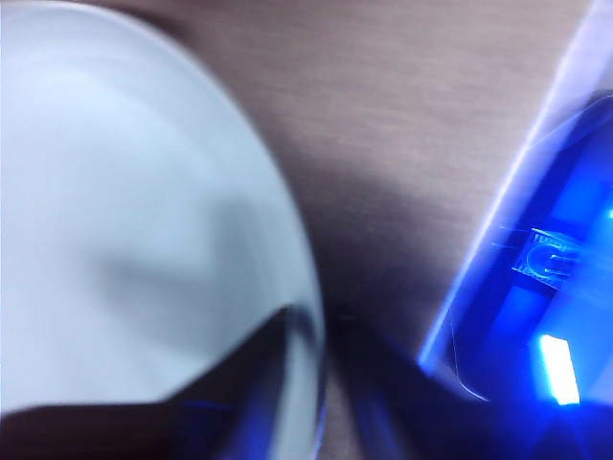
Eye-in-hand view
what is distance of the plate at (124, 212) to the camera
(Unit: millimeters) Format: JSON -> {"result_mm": 148}
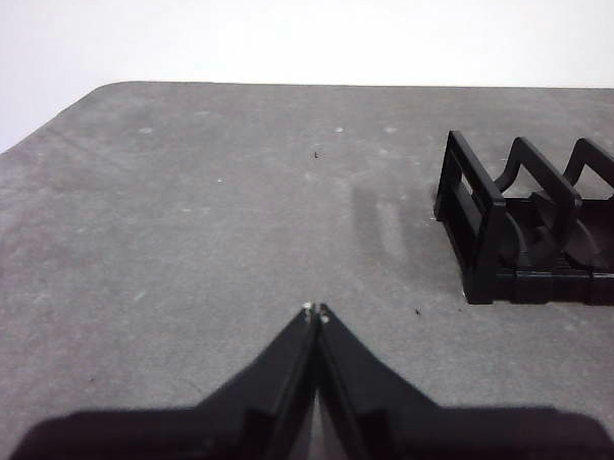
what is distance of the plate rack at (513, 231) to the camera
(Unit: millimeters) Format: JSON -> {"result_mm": 339}
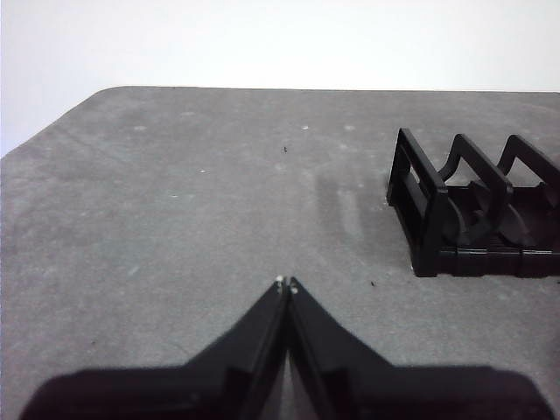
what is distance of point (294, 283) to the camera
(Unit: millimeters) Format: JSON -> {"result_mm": 130}
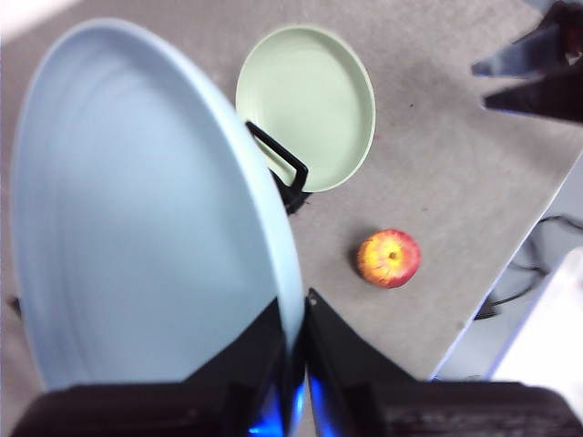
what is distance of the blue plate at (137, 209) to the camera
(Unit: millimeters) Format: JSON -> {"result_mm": 177}
